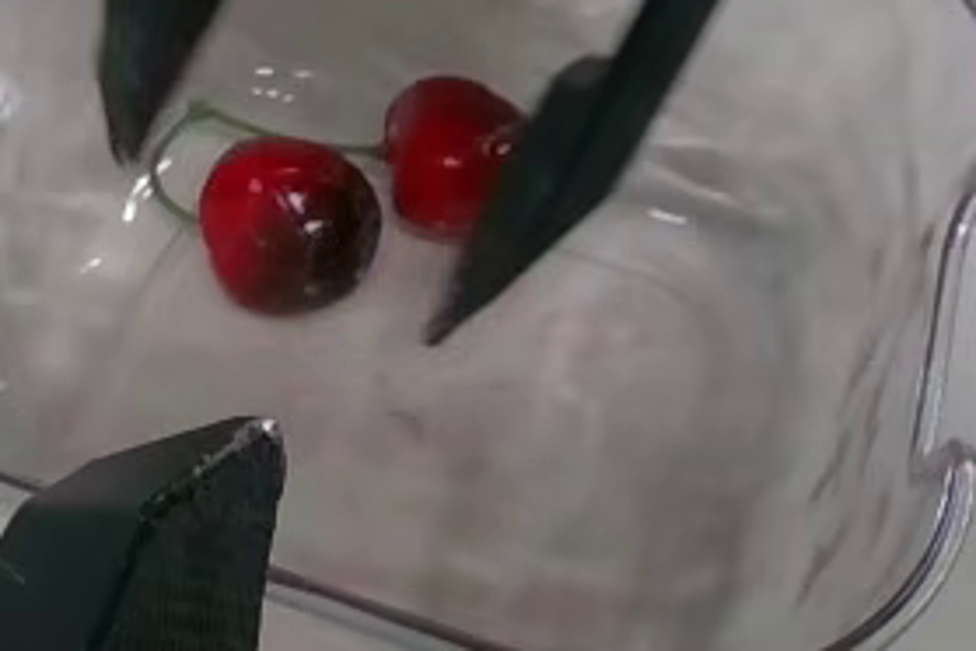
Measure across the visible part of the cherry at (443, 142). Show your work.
Physical size ~ 2.9 cm
Edges: (408, 222), (470, 82)
Size in pixels = sqrt((470 - 408)**2 + (222 - 82)**2) = 153 px
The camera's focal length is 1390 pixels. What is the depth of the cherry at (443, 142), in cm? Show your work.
Distance = focal length * physical size / size in pixels = 1390 * 2.9 / 153 = 26.3 cm
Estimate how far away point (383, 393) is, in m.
0.248
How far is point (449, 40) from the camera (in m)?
0.295
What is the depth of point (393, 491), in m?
0.239
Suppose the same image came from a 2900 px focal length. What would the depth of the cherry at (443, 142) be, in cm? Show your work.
Distance = focal length * physical size / size in pixels = 2900 * 2.9 / 153 = 55.0 cm
